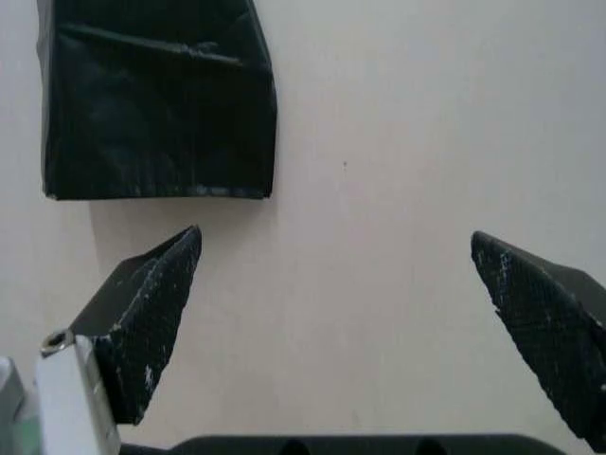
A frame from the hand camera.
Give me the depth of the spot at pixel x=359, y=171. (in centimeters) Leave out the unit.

39

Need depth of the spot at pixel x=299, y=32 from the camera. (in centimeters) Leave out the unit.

35

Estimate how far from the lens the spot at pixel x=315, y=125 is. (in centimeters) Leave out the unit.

38

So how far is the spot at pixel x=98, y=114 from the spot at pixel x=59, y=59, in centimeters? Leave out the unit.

4

